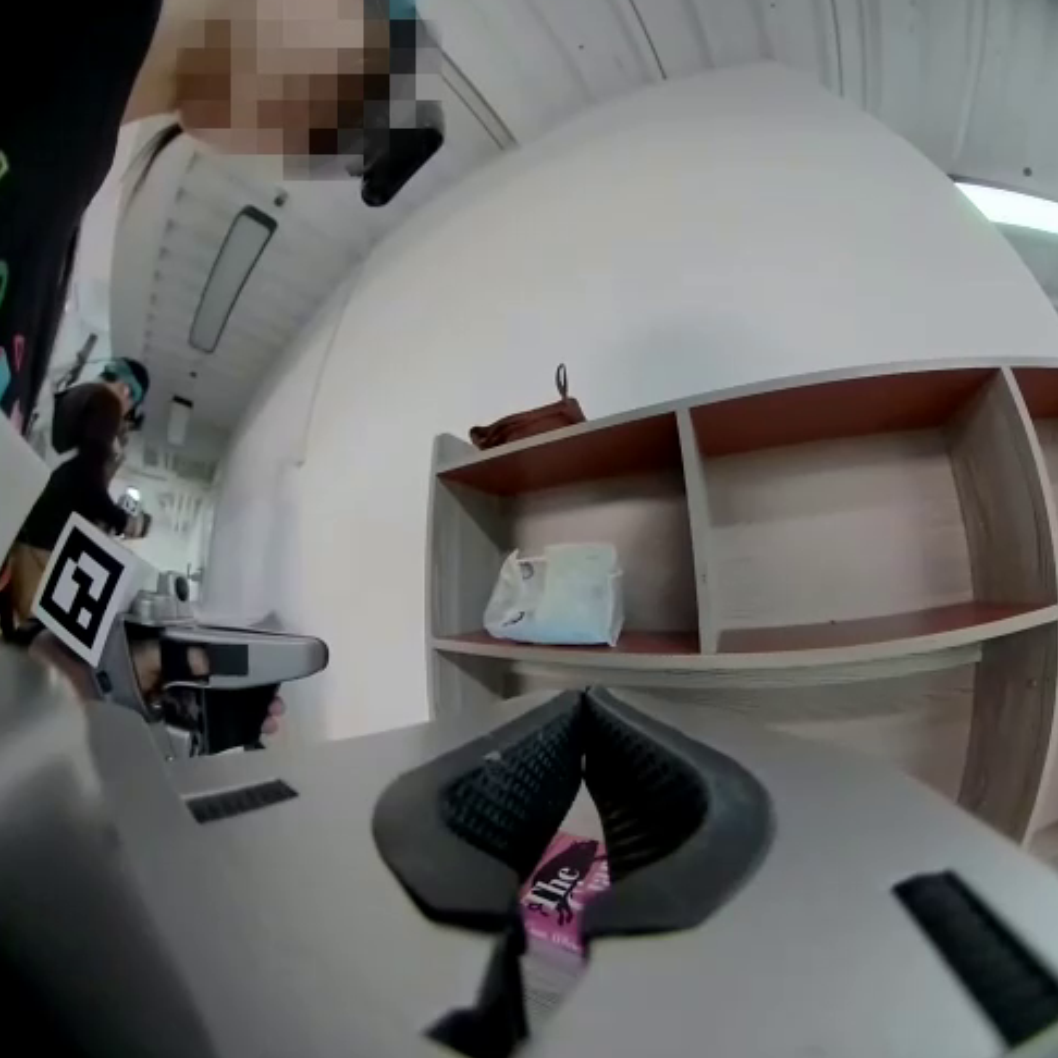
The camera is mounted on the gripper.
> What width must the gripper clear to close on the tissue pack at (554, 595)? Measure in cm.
9.5 cm
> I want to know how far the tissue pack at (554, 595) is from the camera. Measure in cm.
30.9 cm
